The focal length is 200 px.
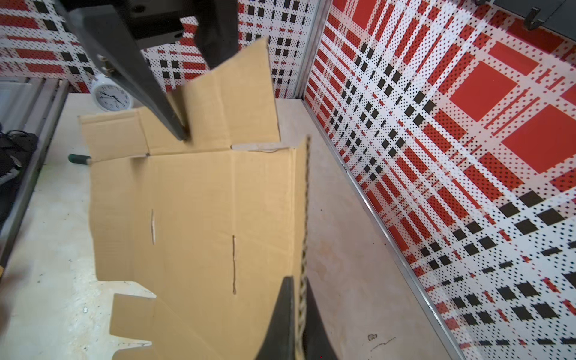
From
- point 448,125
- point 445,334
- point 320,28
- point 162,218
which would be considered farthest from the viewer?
point 320,28

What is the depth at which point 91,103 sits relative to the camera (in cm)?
54.3

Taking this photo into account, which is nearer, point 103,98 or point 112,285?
point 112,285

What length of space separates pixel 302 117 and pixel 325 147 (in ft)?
0.513

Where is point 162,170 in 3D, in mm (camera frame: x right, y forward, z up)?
(-125, 194, 4)

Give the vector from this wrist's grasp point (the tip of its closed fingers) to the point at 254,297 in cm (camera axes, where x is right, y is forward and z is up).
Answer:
(-2.2, 3.2, -2.1)

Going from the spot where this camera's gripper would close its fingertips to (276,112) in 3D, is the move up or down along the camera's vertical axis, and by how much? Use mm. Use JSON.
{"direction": "up", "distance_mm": 83}

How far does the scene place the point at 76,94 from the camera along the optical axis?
21.50 inches

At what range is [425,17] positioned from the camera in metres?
0.414

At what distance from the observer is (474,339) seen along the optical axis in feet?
1.398

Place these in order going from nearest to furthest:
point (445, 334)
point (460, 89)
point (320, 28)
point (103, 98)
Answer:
point (460, 89) < point (445, 334) < point (103, 98) < point (320, 28)

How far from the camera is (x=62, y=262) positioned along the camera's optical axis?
13.20 inches

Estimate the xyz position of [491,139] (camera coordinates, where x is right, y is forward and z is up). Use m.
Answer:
(0.350, 0.353, 0.060)

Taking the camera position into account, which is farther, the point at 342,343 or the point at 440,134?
the point at 440,134

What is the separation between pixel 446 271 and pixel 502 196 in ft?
0.668

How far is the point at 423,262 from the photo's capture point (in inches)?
20.14

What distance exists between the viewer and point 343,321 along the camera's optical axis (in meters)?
0.392

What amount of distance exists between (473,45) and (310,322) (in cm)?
49.7

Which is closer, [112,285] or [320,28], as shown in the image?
[112,285]

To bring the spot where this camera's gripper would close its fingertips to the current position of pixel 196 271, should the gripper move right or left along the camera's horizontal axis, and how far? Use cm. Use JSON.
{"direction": "left", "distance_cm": 7.9}

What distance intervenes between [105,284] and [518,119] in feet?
2.346

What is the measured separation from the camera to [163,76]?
0.648 metres

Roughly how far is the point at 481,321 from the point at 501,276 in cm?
11.1

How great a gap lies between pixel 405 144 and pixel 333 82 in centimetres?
33.8

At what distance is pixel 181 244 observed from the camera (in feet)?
0.598

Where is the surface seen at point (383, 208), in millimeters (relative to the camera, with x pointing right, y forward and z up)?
(272, 600, -91)

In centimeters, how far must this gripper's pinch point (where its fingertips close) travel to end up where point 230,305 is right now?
7.4
